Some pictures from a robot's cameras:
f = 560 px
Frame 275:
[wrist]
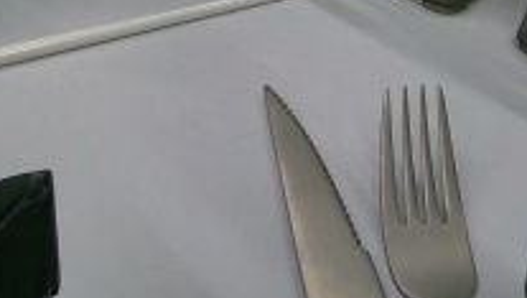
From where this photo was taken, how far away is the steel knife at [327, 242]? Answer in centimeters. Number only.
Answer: 15.9
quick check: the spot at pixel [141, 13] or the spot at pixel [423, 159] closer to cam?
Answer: spot at pixel [423, 159]
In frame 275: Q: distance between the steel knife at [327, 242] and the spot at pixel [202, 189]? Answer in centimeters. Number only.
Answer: 4.2
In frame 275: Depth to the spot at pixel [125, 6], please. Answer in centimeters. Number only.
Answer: 23.9
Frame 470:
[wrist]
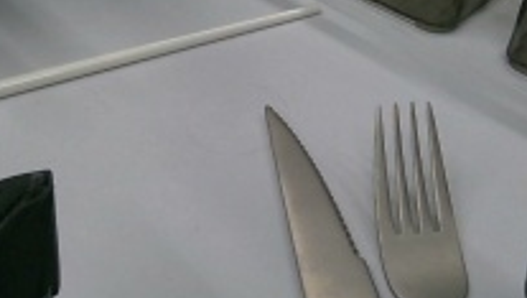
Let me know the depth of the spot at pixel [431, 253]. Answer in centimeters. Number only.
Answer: 16.6
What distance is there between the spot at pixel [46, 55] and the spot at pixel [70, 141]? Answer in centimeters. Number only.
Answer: 6.1
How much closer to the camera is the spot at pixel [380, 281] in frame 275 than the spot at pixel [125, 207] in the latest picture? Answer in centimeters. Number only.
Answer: 3.2
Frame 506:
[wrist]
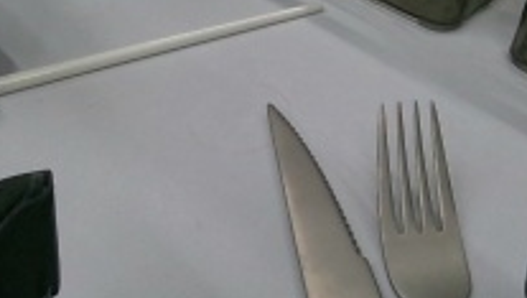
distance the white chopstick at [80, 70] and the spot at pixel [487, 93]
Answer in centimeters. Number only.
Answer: 16.5
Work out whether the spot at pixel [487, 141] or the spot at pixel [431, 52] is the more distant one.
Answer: spot at pixel [431, 52]
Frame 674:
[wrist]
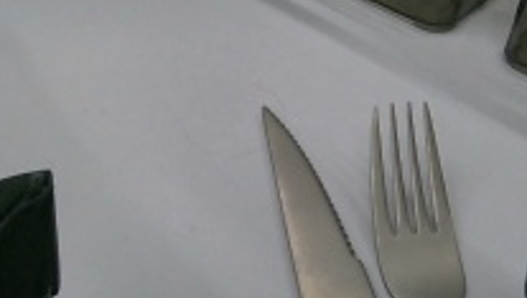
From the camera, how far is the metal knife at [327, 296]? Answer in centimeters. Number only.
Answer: 15.7
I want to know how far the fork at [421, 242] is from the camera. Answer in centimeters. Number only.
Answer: 16.8
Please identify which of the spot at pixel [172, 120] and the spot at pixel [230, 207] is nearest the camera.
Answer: spot at pixel [230, 207]
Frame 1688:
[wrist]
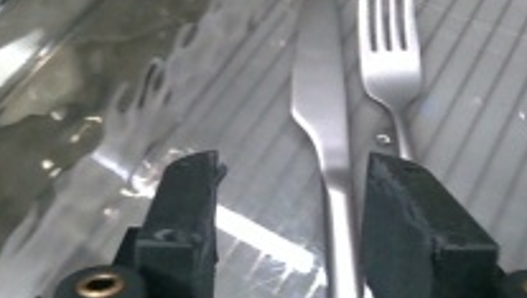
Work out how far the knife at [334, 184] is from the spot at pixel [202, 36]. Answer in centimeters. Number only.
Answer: 7.5
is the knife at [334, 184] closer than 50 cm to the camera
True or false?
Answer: true
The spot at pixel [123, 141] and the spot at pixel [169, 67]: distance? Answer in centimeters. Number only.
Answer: 3.2
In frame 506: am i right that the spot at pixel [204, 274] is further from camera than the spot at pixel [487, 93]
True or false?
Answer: false
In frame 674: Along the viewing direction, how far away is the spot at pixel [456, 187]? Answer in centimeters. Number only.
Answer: 18.3
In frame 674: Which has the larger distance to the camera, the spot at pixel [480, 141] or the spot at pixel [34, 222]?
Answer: spot at pixel [480, 141]
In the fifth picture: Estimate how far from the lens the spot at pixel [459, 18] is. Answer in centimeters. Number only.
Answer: 22.9
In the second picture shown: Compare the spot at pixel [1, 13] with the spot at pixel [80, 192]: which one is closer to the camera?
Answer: spot at pixel [80, 192]
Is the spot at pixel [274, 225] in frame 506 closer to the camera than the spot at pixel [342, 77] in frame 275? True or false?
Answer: true
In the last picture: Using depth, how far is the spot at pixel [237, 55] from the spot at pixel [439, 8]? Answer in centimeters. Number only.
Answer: 8.5
